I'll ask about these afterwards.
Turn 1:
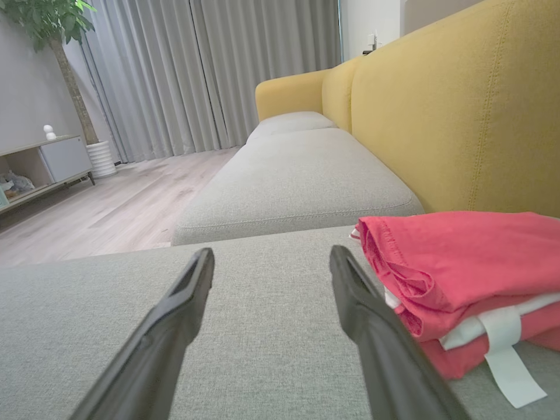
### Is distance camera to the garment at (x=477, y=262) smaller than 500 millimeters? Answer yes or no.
yes

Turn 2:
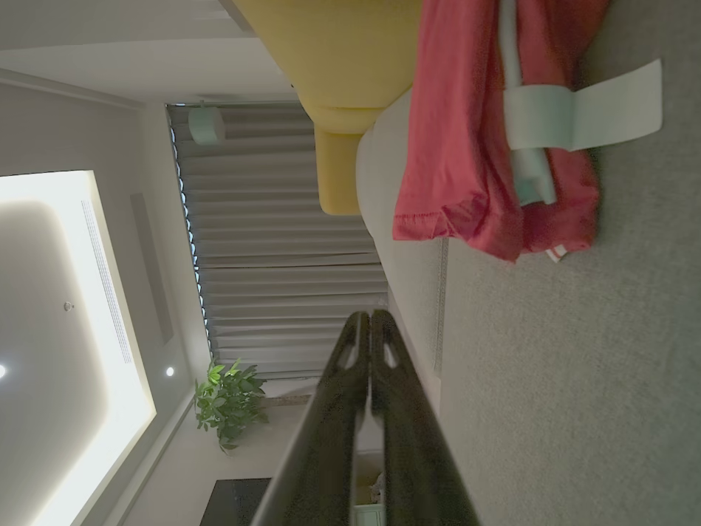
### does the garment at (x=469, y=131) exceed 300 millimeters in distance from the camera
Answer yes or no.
no

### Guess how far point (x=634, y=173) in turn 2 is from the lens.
132 millimeters

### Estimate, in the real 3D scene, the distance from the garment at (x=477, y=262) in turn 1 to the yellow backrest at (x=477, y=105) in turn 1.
400 millimeters

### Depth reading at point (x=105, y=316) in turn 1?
279 millimeters

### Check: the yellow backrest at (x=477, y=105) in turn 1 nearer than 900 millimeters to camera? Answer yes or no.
yes

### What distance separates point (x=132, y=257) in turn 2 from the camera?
3304 millimeters

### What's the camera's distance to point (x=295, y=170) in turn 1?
763 millimeters

